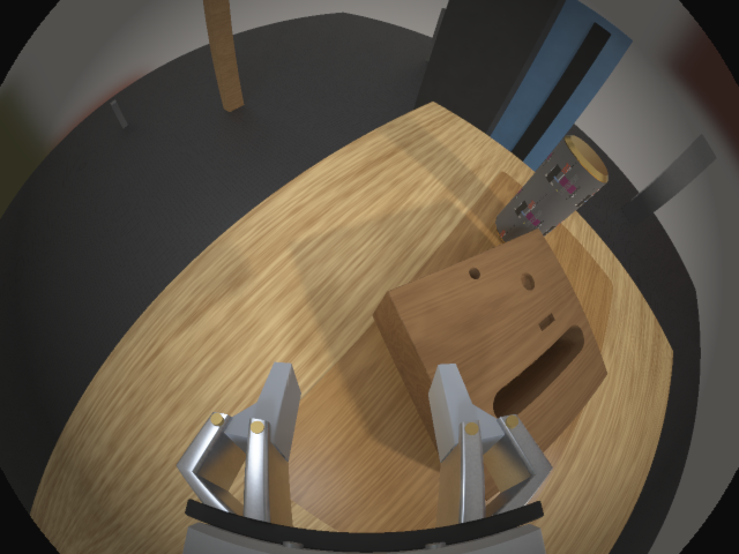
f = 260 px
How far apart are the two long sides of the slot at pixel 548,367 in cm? 2.4
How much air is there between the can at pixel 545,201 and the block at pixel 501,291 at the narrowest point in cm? 1.2
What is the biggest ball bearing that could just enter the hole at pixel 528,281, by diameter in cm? 1.5
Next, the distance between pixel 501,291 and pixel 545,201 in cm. 10.1
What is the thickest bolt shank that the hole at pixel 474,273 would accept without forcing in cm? 0.9
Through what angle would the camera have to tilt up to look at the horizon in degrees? 66
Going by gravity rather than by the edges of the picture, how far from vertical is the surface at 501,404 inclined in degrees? 0
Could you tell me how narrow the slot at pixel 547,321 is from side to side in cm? 0.7
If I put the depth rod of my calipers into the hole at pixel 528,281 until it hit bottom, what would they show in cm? 0.5
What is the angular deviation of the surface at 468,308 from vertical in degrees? 90
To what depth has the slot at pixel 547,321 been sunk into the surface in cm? 0.5
